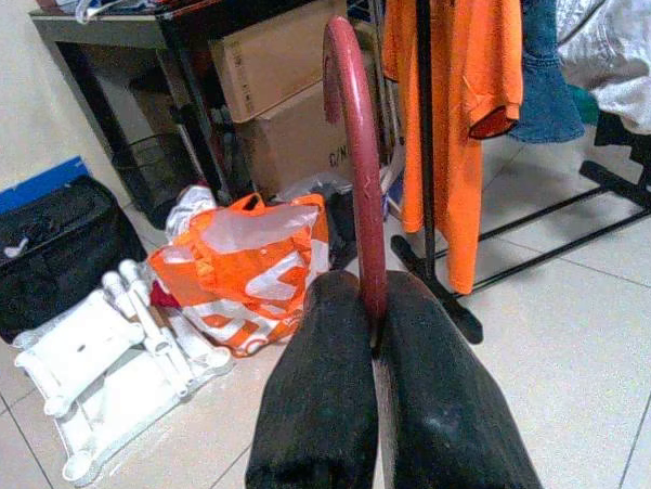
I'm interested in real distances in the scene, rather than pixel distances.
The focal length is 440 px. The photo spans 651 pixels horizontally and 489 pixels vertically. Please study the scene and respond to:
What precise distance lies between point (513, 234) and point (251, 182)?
2.297 feet

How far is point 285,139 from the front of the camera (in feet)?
3.535

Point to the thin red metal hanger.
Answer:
(355, 143)

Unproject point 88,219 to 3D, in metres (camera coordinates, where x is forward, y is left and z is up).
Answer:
(1.127, 0.605, 0.064)

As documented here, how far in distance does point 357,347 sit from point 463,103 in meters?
0.644

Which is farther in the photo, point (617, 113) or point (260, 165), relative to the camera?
point (260, 165)

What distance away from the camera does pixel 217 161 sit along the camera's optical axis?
0.989 meters

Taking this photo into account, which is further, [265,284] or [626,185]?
[626,185]

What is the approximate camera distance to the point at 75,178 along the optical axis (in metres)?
1.309

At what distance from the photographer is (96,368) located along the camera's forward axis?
0.951m

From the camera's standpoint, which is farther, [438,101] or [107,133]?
[107,133]

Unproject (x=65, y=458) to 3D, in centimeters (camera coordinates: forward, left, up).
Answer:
(87.5, 51.3, -42.1)

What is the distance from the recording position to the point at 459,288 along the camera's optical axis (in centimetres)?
80.5

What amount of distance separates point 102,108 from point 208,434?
97.4 cm

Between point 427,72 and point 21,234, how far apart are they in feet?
3.416

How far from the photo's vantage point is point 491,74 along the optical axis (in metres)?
0.593

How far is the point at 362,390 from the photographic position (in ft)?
0.204

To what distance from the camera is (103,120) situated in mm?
1299
